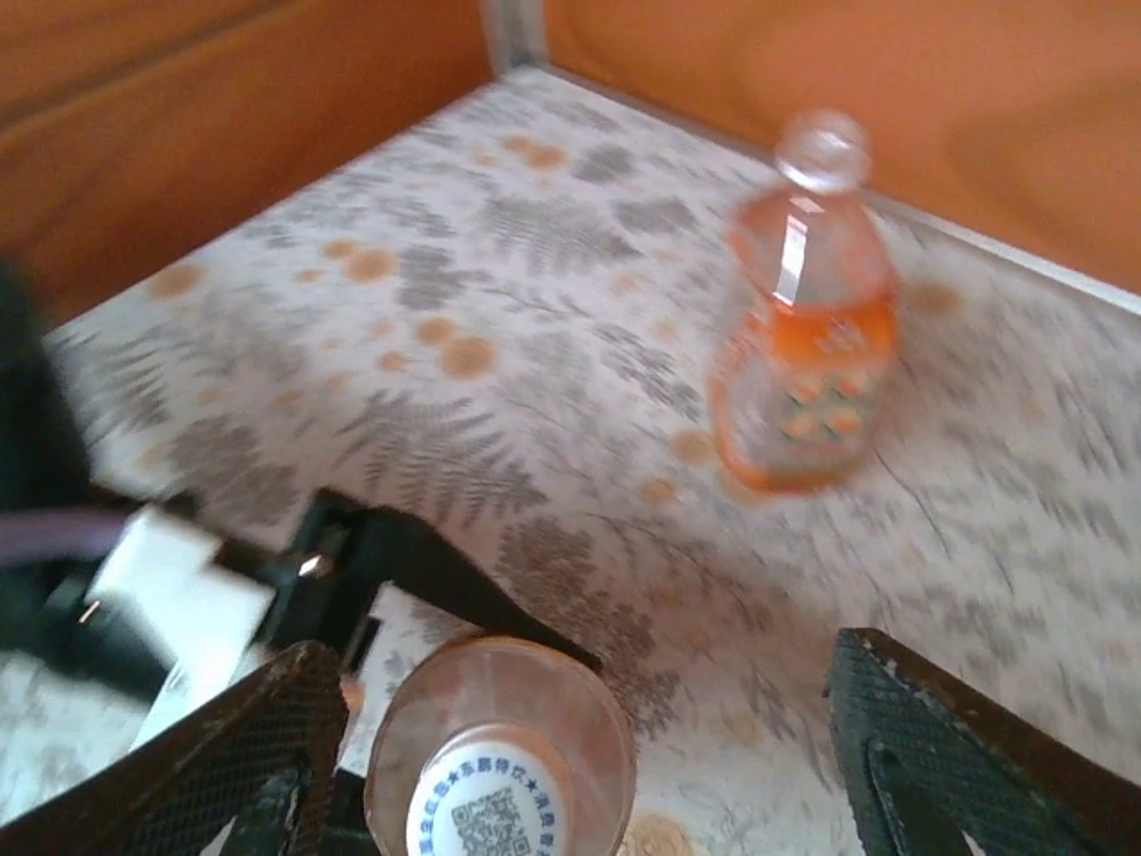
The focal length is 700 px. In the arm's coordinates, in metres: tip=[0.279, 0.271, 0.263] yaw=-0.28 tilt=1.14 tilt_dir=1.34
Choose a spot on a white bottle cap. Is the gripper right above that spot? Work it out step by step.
White bottle cap: at (492, 792)
Where the gripper would land: below the image
Gap right in the image ≈ -0.022 m
Gap up in the image ≈ -0.007 m (measured parallel to the ground, though from here the point appears above the landing spot)
Image right, in the arm's axes = (cos(yaw), sin(yaw)) = (cos(-0.28), sin(-0.28)) = (0.961, -0.276)
Image up, in the arm's axes = (-sin(yaw), cos(yaw)) = (0.276, 0.961)
Move = gap right · image right + gap up · image up = -0.022 · (0.961, -0.276) + (-0.007) · (0.276, 0.961) = (-0.023, -0.001) m
New position = tip + move = (0.279, 0.271) + (-0.023, -0.001) = (0.256, 0.270) m
Length of the move = √((-0.023)² + (-0.001)²) = 0.023 m
Lined up (within 0.02 m)? 0.023 ≥ 0.02, so no
